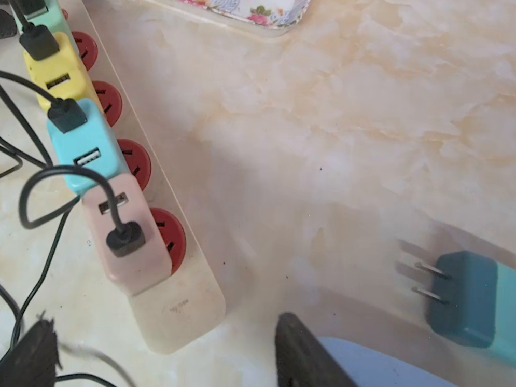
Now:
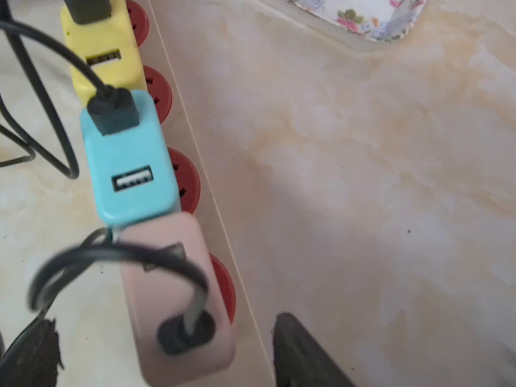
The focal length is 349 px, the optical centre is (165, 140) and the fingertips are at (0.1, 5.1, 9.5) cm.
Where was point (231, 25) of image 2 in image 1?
[167, 35]
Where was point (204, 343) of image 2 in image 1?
[138, 241]
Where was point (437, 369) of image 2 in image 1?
[350, 265]
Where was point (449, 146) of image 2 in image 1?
[346, 99]
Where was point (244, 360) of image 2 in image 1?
[194, 278]
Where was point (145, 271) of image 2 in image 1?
[101, 212]
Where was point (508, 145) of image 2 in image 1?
[392, 89]
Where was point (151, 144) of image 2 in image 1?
[98, 133]
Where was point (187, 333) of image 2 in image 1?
[120, 231]
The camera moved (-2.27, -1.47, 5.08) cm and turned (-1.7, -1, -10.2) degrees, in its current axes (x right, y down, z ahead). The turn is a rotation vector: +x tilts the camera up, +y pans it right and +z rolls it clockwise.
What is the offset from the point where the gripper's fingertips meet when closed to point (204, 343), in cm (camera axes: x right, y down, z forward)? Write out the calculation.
In image 1: (138, 241)
Lens distortion: small
Without the rotation = (138, 241) rotated by (1.7, 1, 10.2) degrees = (128, 224)
Disparity in y = 224 - 343 = -119 px
Pixels from centre = 224 - 140 = 84 px
Depth = (focal length · move down - pixels from centre · move ahead) / disparity = (349 · (-1.47) - 84 · 5.08) / (-119) = (-513.03 - 426.72) / (-119) = -939.75 / (-119) = 7.9 cm
Right of the camera ≈ 0.9 cm
Down from the camera ≈ 4.3 cm
From the fingertips = (right, down, depth) - fingertips = (0.9, 4.3, 7.9) - (0.1, 5.1, 9.5) = (0.8, -0.8, -1.6) cm
Is that point where the fingertips would close? maybe
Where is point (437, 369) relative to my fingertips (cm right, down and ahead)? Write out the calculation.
In image 1: (350, 265)
Lens distortion: small
Without the rotation = (350, 265) rotated by (1.7, 1, 10.2) degrees = (331, 286)
Disparity in x = 331 - 437 = -106 px
Pixels from centre = 331 - 165 = 166 px
Depth = (focal length · move right - pixels from centre · move ahead) / disparity = (349 · (-2.27) - 166 · 5.08) / (-106) = (-792.23 - 843.28) / (-106) = -1635.51 / (-106) = 15.4 cm
Right of the camera ≈ 12.0 cm
Down from the camera ≈ 9.4 cm
From the fingertips = (right, down, depth) - fingertips = (12.0, 9.4, 15.4) - (0.1, 5.1, 9.5) = (11.9, 4.3, 5.9) cm
Is that point where the fingertips would close? no
